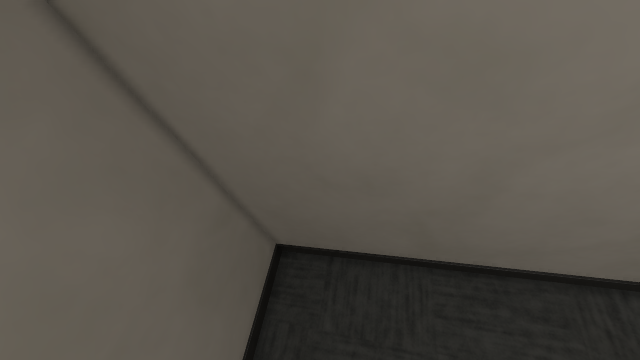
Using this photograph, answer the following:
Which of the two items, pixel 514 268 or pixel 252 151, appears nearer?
pixel 252 151

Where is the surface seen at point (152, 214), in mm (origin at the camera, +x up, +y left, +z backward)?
(-89, 434, -668)

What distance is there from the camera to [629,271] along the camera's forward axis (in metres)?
0.893

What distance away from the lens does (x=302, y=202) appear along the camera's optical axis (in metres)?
0.918

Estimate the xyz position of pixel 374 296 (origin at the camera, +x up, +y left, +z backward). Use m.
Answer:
(-0.536, -0.251, -1.188)

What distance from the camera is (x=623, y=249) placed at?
0.783 meters

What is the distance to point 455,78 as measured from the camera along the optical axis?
1.427ft

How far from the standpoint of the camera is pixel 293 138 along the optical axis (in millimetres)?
639

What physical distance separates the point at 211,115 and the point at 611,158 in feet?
2.810

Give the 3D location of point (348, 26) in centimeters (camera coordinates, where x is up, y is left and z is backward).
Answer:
(23.7, -4.4, -39.8)

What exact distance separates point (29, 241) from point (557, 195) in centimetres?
110.3

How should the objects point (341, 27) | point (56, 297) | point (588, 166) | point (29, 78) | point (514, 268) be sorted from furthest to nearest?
1. point (514, 268)
2. point (588, 166)
3. point (56, 297)
4. point (29, 78)
5. point (341, 27)

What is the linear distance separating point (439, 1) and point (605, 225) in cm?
79.4

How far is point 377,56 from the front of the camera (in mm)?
428

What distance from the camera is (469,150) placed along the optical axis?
1.851ft

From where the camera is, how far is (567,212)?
68.3 cm

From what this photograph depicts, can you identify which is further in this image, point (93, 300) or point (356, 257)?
point (356, 257)

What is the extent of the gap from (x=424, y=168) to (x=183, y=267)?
2.427 ft

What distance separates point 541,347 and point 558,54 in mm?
1109

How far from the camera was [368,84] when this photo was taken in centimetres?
47.5

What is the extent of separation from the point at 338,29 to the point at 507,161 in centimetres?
46.3

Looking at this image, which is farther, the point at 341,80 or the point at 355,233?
the point at 355,233

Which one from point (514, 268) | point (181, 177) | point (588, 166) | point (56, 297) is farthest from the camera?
point (514, 268)
